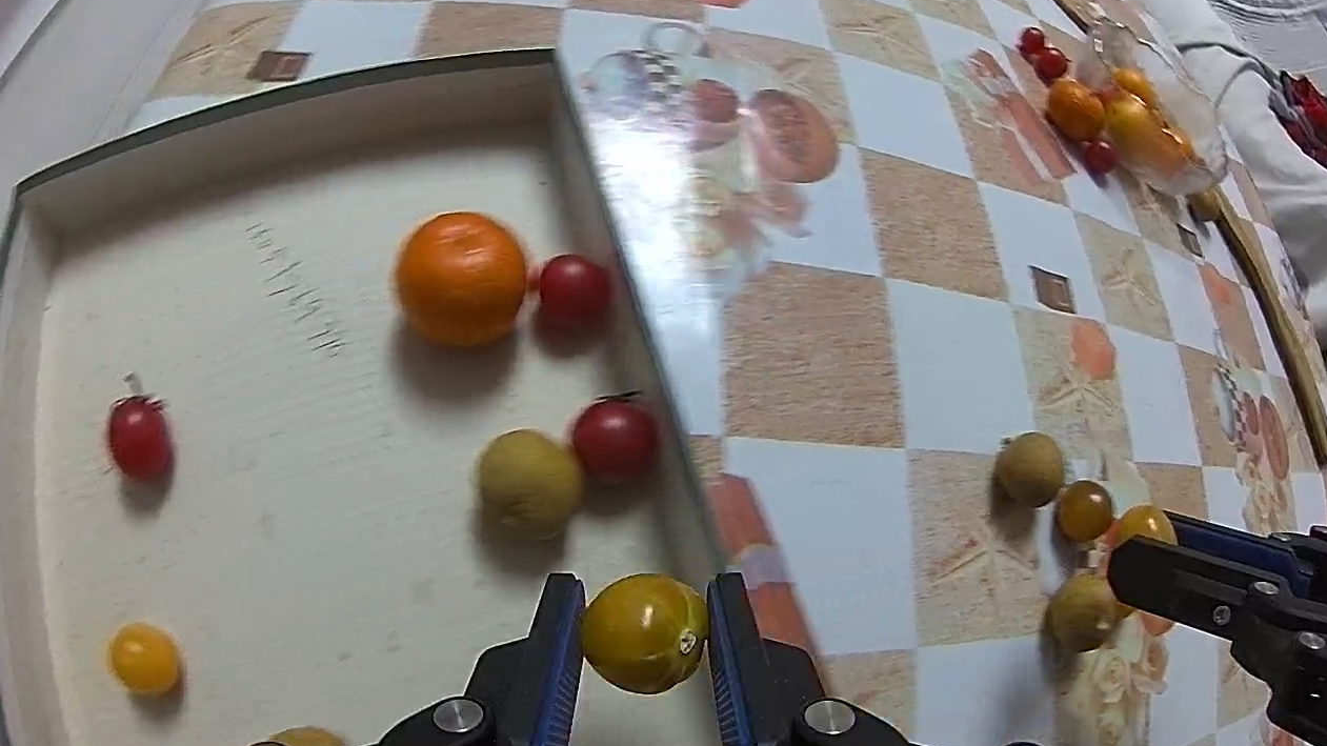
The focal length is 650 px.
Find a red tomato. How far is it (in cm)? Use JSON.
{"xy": [614, 440], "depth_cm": 16.8}
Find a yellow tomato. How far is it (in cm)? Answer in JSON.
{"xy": [648, 625], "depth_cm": 10.9}
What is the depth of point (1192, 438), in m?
0.237
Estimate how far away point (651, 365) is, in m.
0.165
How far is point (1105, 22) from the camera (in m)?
0.272
